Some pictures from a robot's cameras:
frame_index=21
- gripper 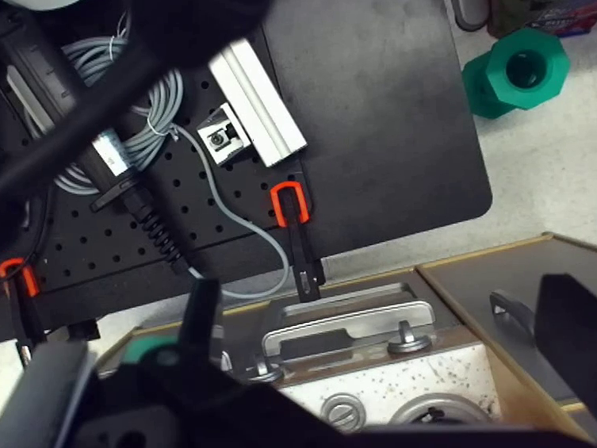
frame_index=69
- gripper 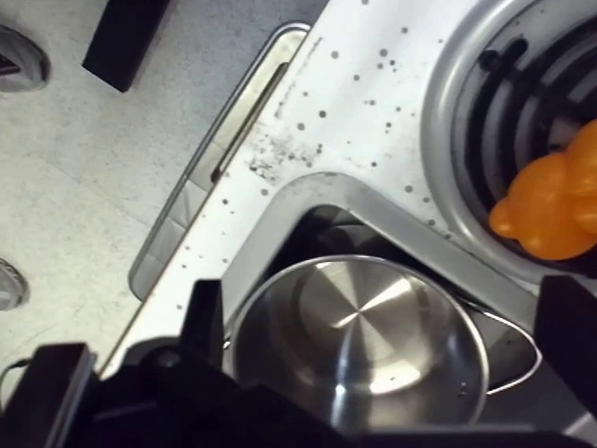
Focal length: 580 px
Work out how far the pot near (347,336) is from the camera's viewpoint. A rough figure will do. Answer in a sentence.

From where the picture was taken, the pot near (347,336) is about 304 millimeters away.

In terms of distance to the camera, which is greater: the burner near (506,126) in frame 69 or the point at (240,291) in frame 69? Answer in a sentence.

From the camera's viewpoint, the farther of the burner near (506,126) in frame 69 and the point at (240,291) in frame 69 is the point at (240,291) in frame 69.

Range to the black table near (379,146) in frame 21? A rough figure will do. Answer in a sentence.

The black table near (379,146) in frame 21 appears at a camera distance of 531 millimeters.

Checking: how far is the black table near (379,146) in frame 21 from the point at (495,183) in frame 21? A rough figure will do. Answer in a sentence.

The Euclidean distance from the black table near (379,146) in frame 21 to the point at (495,183) in frame 21 measures 746 millimeters.

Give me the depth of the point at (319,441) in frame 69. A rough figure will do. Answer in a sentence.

From the lens, the point at (319,441) in frame 69 is about 83 millimeters away.

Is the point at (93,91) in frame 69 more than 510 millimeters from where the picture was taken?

yes

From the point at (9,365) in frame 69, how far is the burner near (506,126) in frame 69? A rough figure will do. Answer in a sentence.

From the point at (9,365) in frame 69 to the burner near (506,126) in frame 69 it is 1127 millimeters.

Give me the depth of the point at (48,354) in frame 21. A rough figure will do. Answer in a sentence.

The point at (48,354) in frame 21 lies at roughly 109 millimeters from the camera.

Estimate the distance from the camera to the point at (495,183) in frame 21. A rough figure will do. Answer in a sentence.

By my estimate, the point at (495,183) in frame 21 is 1201 millimeters from the camera.

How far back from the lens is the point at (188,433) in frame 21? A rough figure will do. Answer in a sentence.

From the lens, the point at (188,433) in frame 21 is about 104 millimeters away.

